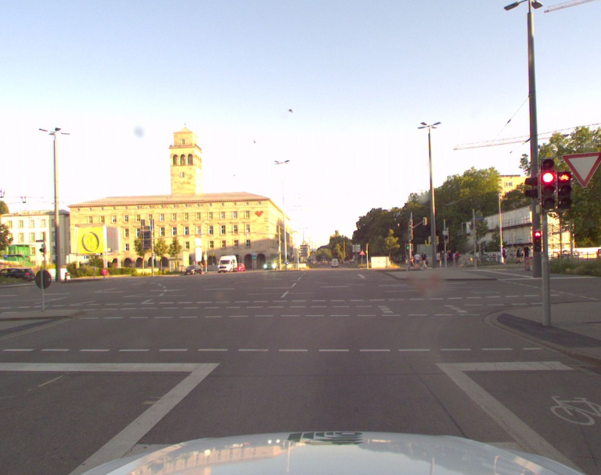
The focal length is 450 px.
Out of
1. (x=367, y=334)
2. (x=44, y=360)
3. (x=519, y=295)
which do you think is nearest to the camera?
(x=44, y=360)

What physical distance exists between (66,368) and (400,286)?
56.3ft

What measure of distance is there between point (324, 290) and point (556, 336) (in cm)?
1292

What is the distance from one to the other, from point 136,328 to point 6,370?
3.93m

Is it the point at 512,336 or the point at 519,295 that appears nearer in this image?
the point at 512,336

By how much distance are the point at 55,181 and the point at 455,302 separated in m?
41.9

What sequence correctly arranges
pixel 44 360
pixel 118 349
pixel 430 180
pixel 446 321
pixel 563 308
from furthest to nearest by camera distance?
pixel 430 180 > pixel 563 308 > pixel 446 321 > pixel 118 349 > pixel 44 360

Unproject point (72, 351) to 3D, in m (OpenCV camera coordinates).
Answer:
(-3.95, 1.97, 7.97)

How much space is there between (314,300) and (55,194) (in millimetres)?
37568

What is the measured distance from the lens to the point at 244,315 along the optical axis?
487 inches

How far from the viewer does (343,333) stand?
9.25 metres

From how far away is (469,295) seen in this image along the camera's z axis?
16.3m

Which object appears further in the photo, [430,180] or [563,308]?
[430,180]

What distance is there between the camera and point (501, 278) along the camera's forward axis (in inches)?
926

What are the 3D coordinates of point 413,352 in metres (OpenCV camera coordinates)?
(1.86, 1.87, 7.24)

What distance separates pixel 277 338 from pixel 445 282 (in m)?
15.7

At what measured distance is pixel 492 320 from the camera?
35.0 feet

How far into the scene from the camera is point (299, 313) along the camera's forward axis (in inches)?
497

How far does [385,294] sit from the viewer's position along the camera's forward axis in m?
17.8

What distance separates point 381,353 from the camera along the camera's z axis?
731 cm

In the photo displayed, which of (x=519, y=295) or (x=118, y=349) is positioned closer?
(x=118, y=349)

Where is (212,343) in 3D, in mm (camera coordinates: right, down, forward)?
(-1612, 1948, 8355)

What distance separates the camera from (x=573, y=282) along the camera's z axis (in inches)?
787
